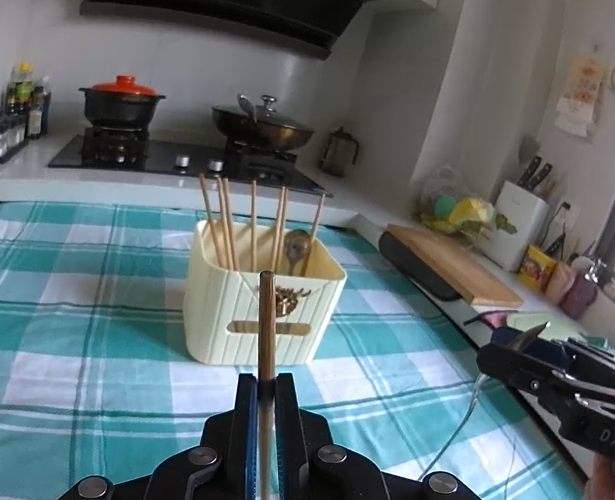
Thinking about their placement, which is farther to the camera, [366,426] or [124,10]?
[124,10]

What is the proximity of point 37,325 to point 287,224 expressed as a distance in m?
0.613

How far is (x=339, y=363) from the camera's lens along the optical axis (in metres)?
0.460

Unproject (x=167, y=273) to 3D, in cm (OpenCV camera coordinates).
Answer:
(-21.6, 3.4, 52.6)

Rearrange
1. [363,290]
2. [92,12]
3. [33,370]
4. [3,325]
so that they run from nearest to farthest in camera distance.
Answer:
[33,370] < [3,325] < [363,290] < [92,12]

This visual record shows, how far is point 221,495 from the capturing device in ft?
0.200

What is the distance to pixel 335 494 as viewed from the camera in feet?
0.209

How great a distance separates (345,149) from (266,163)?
1.453 feet

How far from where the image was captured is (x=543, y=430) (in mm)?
439

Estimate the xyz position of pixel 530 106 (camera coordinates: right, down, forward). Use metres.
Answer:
(0.746, -0.490, 0.949)

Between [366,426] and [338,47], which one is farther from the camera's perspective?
[338,47]

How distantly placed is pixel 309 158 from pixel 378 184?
0.366 m

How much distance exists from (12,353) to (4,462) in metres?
0.140

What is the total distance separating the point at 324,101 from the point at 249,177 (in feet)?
2.116

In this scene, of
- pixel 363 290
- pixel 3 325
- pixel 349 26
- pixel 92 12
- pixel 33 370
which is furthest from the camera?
pixel 349 26

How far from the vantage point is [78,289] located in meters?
0.417

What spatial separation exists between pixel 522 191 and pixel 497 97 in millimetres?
332

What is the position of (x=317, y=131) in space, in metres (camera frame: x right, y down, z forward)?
(0.052, -0.490, 1.436)

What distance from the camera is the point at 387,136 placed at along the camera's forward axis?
121.6 cm

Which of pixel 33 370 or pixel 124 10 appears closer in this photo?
pixel 33 370

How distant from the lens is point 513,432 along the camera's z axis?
0.421 m

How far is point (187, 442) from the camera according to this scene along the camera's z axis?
280 millimetres

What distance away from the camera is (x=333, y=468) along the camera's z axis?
6.8 cm
